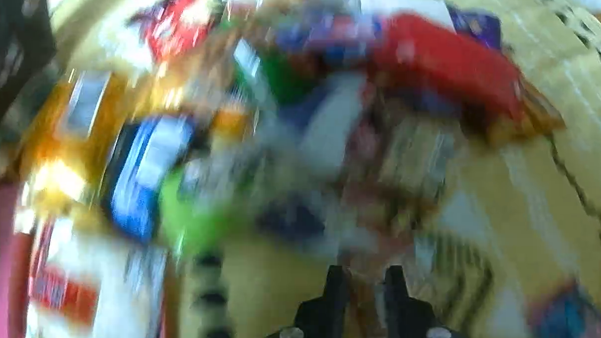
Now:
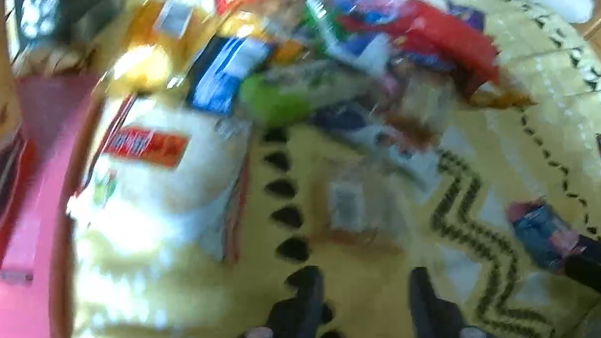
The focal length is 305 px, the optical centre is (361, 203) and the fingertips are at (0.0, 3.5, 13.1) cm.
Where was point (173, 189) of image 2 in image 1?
out of view
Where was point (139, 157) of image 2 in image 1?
[60, 311]
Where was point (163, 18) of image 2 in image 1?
[72, 107]
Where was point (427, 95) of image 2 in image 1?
[423, 148]
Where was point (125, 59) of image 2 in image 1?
[34, 172]
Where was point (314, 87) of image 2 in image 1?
[245, 189]
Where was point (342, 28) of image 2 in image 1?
[292, 78]
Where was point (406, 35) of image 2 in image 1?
[388, 70]
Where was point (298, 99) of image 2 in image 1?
[227, 207]
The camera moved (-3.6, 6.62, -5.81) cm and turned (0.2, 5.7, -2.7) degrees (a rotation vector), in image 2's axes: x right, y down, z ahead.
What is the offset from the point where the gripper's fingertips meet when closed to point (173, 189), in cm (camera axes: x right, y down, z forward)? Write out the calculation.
Same point in image 1: out of view, so can't triangulate
Estimated depth ≈ 12.4 cm
Right of the camera ≈ -8.8 cm
Down from the camera ≈ -0.7 cm
Offset = (right, down, depth) - fingertips = (-8.8, -0.7, 12.4) - (0.0, 3.5, 13.1) = (-8.8, -4.2, -0.7) cm
Between the fingers? no
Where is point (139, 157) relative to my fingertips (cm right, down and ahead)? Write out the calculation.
Same point in image 1: (60, 311)
Lens distortion: too large to triangulate
Estimated depth ≈ 12.3 cm
Right of the camera ≈ -11.2 cm
Down from the camera ≈ -2.3 cm
Offset = (right, down, depth) - fingertips = (-11.2, -2.3, 12.3) - (0.0, 3.5, 13.1) = (-11.2, -5.8, -0.8) cm
Between the fingers? no
